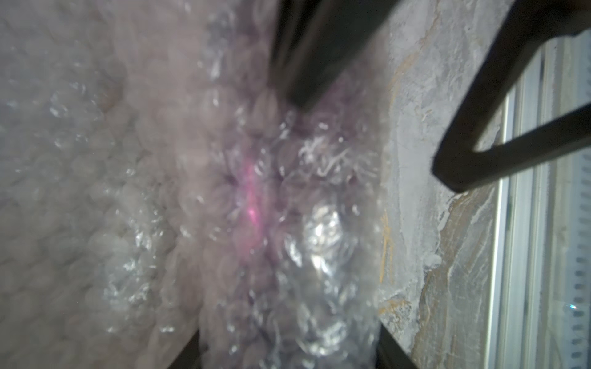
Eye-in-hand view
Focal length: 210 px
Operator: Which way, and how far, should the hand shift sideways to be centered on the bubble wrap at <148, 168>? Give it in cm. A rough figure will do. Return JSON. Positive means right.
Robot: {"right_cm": -6}
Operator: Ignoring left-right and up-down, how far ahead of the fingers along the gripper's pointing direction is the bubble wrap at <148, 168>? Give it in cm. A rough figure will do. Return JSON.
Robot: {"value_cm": 2}
